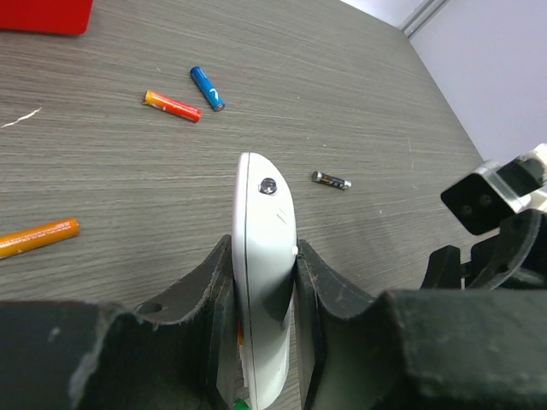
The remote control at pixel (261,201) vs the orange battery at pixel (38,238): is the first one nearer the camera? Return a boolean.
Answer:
true
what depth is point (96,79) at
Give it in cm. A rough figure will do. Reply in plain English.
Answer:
Along the camera's viewing axis, point (96,79) is 24 cm out.
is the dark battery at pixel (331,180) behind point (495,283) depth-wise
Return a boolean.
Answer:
true
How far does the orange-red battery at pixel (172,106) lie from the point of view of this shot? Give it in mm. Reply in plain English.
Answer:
Measured from the camera, the orange-red battery at pixel (172,106) is 253 mm away.
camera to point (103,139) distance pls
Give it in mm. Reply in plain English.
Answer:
From the lens, point (103,139) is about 218 mm away.
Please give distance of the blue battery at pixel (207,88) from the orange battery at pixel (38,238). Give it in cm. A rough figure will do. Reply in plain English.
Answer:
Measured point to point, the blue battery at pixel (207,88) and the orange battery at pixel (38,238) are 18 cm apart.
